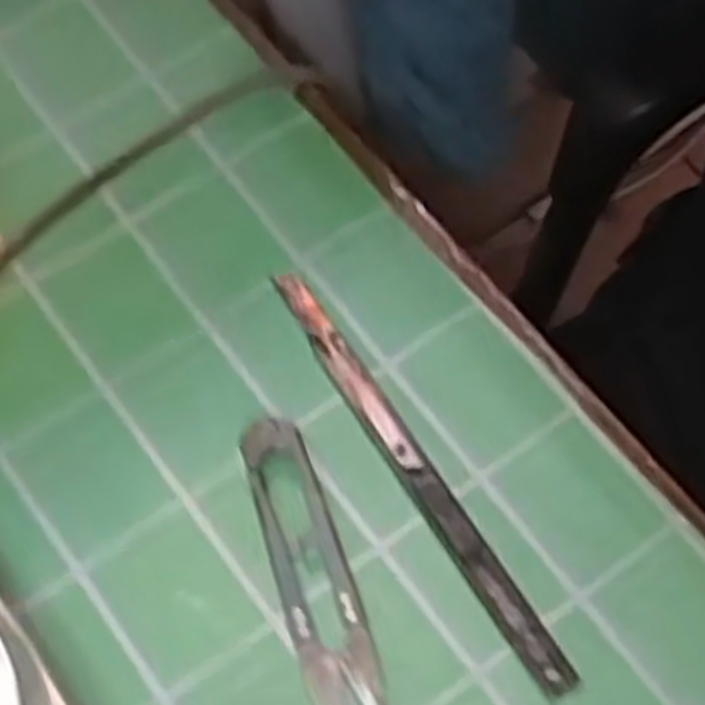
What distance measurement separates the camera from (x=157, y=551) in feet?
1.11

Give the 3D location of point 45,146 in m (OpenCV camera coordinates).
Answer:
(-0.106, -0.071, 0.409)

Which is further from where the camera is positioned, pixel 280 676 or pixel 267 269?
pixel 267 269

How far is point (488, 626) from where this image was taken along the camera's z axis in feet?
1.05

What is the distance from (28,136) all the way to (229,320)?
10.4cm

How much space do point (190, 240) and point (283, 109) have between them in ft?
0.20

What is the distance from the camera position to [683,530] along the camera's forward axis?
33.0 cm

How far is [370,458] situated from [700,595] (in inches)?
4.28

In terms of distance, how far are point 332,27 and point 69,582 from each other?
492mm

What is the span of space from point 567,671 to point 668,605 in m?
0.04

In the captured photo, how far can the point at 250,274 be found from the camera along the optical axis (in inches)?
14.93

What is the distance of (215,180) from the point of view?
398 millimetres

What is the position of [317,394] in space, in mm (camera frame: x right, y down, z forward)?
(-11, 14, 359)

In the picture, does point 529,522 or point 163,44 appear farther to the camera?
point 163,44

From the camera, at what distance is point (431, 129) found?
30.43 inches

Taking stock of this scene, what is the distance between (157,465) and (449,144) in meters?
0.48

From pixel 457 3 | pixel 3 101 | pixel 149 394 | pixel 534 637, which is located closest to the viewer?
pixel 534 637

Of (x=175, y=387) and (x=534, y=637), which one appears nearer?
(x=534, y=637)

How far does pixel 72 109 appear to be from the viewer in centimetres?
41.3

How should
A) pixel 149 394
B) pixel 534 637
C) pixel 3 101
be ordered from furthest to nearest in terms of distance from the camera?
pixel 3 101 → pixel 149 394 → pixel 534 637

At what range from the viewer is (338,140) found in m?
0.40

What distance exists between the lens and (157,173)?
401 mm

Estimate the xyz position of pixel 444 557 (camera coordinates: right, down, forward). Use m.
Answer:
(0.028, 0.062, 0.331)
